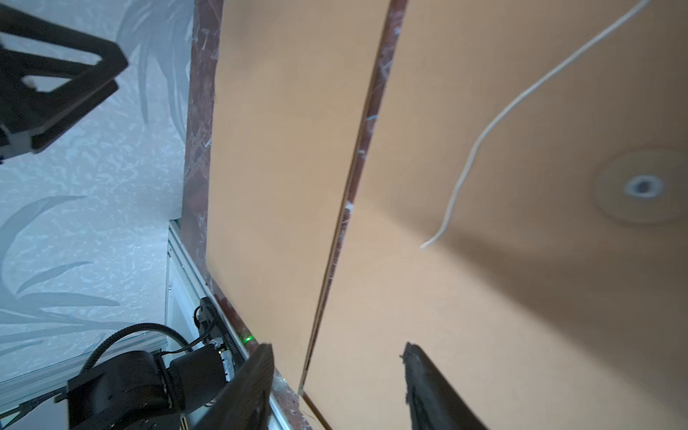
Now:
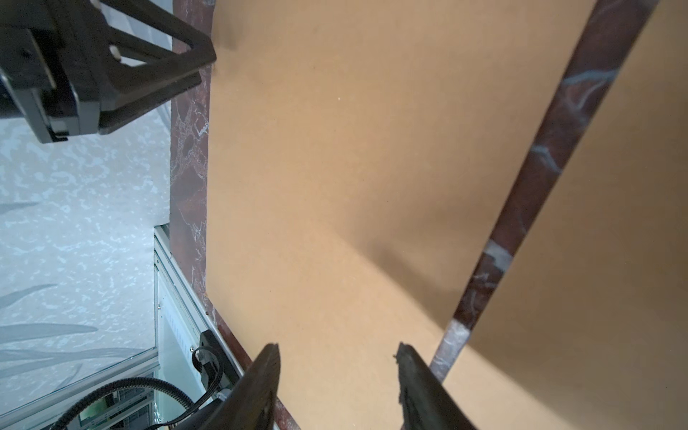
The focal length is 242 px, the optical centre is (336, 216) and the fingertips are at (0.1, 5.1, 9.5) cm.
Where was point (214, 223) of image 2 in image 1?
[213, 211]
